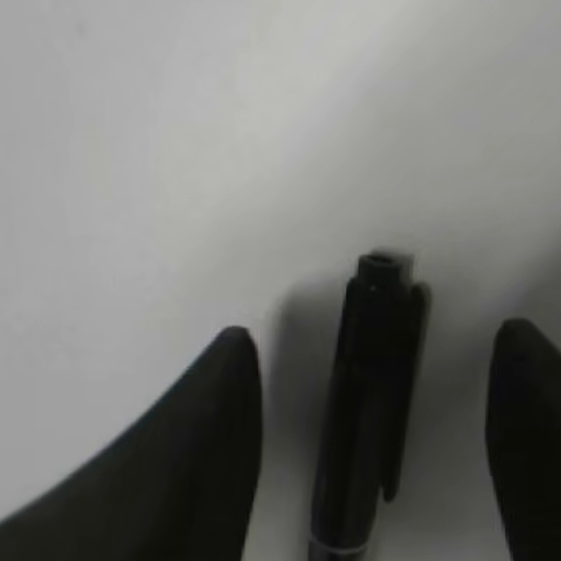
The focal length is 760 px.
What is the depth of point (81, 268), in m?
0.138
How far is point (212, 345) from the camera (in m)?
0.109
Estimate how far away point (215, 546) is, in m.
0.094
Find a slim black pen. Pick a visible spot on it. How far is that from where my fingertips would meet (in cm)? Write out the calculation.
Where the fingertips would meet: at (375, 384), depth ≈ 12.1 cm
Slim black pen: at (363, 425), depth ≈ 12.9 cm
Ahead = object depth - fingertip depth = 12.9 - 12.1 = 0.8 cm
Right of the fingertips ≈ -0.2 cm
Down from the fingertips ≈ 0.9 cm
Distance = sqrt(ahead^2 + right^2 + down^2) = sqrt(0.8^2 + (-0.2)^2 + 0.9^2) = 1.2 cm
